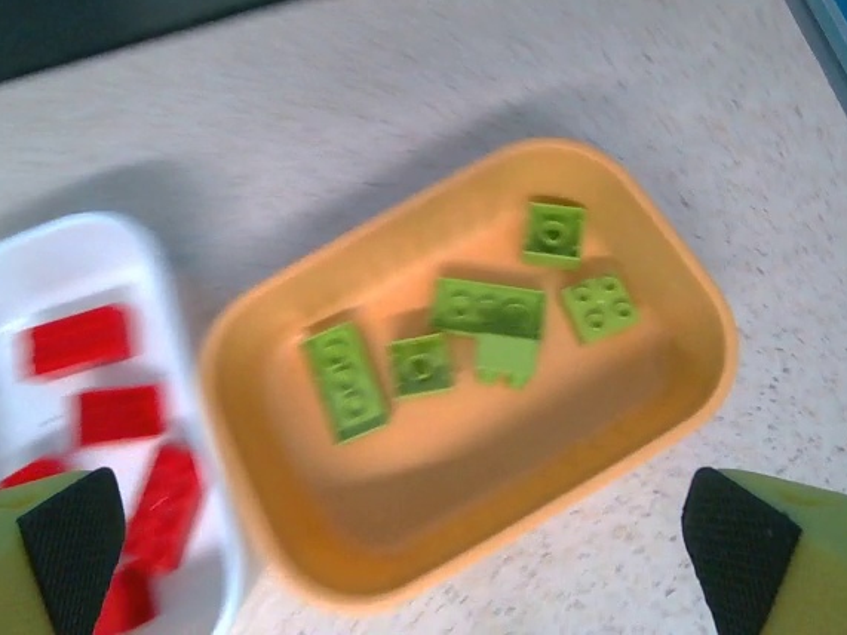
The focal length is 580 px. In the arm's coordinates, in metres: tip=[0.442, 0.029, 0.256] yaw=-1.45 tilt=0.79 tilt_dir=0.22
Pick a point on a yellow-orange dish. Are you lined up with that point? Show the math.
Yellow-orange dish: pixel (407, 517)
Spot straight below the gripper: (448, 486)
Offset right in the image ≈ -0.023 m
Offset up in the image ≈ -0.016 m
Image right, in the arm's axes = (cos(yaw), sin(yaw)) = (cos(-1.45), sin(-1.45)) = (0.121, -0.993)
Image up, in the arm's axes = (-sin(yaw), cos(yaw)) = (0.993, 0.121)
Move = offset right × image right + offset up × image up = -0.023 × (0.121, -0.993) + (-0.016) × (0.993, 0.121) = (-0.019, 0.021) m
New position = tip + move = (0.442, 0.029) + (-0.019, 0.021) = (0.423, 0.050) m
Length of the move = √((-0.019)² + 0.021²) = 0.028 m
Lined up (within 0.02 m)? 0.028 ≥ 0.02, so no
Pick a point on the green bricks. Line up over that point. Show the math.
Green bricks: pixel (488, 309)
Spot straight below the gripper: (448, 486)
Offset right in the image ≈ 0.028 m
Offset up in the image ≈ 0.095 m
Image right, in the arm's axes = (cos(yaw), sin(yaw)) = (cos(-1.45), sin(-1.45)) = (0.121, -0.993)
Image up, in the arm's axes = (-sin(yaw), cos(yaw)) = (0.993, 0.121)
Move = offset right × image right + offset up × image up = 0.028 × (0.121, -0.993) + 0.095 × (0.993, 0.121) = (0.098, -0.016) m
New position = tip + move = (0.442, 0.029) + (0.098, -0.016) = (0.540, 0.013) m
Length of the move = √(0.098² + (-0.016)²) = 0.099 m
Already lined up (within 0.02 m)? 0.099 ≥ 0.02, so no
